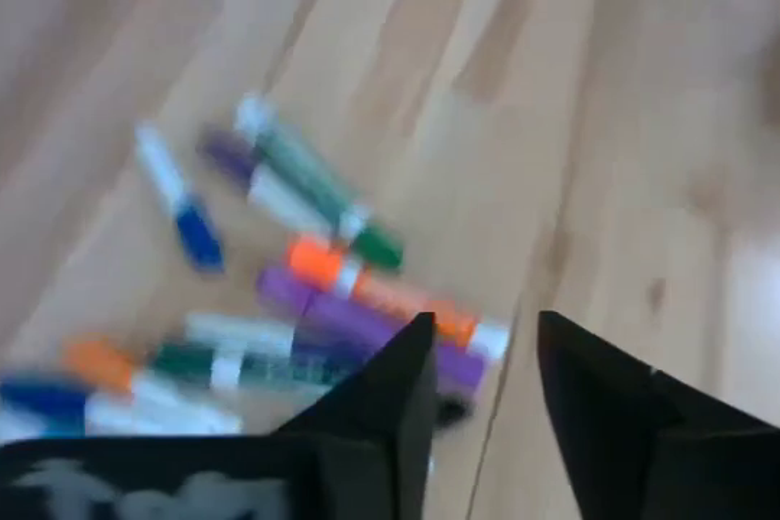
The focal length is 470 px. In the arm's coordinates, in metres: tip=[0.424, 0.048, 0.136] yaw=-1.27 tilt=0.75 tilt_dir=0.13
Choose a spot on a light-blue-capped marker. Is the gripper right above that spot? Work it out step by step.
Light-blue-capped marker: pixel (184, 207)
Spot straight below the gripper: (427, 393)
Error right in the picture ≈ -0.127 m
Error up in the picture ≈ 0.084 m
Picture right, in the arm's axes = (cos(yaw), sin(yaw)) = (cos(-1.27), sin(-1.27)) = (0.296, -0.955)
Picture up, in the arm's axes = (-sin(yaw), cos(yaw)) = (0.955, 0.296)
Move = error right × picture right + error up × picture up = -0.127 × (0.296, -0.955) + 0.084 × (0.955, 0.296) = (0.043, 0.146) m
Goal = tip + move = (0.424, 0.048) + (0.043, 0.146) = (0.467, 0.194) m
Distance to move = √(0.043² + 0.146²) = 0.152 m
Lined up (within 0.02 m)? 0.152 ≥ 0.02, so no
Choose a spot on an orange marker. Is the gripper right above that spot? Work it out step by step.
Orange marker: pixel (321, 266)
Spot straight below the gripper: (427, 393)
Error right in the picture ≈ -0.058 m
Error up in the picture ≈ 0.058 m
Picture right, in the arm's axes = (cos(yaw), sin(yaw)) = (cos(-1.27), sin(-1.27)) = (0.296, -0.955)
Picture up, in the arm's axes = (-sin(yaw), cos(yaw)) = (0.955, 0.296)
Move = error right × picture right + error up × picture up = -0.058 × (0.296, -0.955) + 0.058 × (0.955, 0.296) = (0.038, 0.073) m
Goal = tip + move = (0.424, 0.048) + (0.038, 0.073) = (0.462, 0.121) m
Distance to move = √(0.038² + 0.073²) = 0.082 m
Lined up (within 0.02 m)? 0.082 ≥ 0.02, so no
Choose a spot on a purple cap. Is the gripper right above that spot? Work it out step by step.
Purple cap: pixel (226, 149)
Spot straight below the gripper: (427, 393)
Error right in the picture ≈ -0.114 m
Error up in the picture ≈ 0.121 m
Picture right, in the arm's axes = (cos(yaw), sin(yaw)) = (cos(-1.27), sin(-1.27)) = (0.296, -0.955)
Picture up, in the arm's axes = (-sin(yaw), cos(yaw)) = (0.955, 0.296)
Move = error right × picture right + error up × picture up = -0.114 × (0.296, -0.955) + 0.121 × (0.955, 0.296) = (0.082, 0.145) m
Goal = tip + move = (0.424, 0.048) + (0.082, 0.145) = (0.506, 0.193) m
Distance to move = √(0.082² + 0.145²) = 0.167 m
Lined up (within 0.02 m)? 0.167 ≥ 0.02, so no
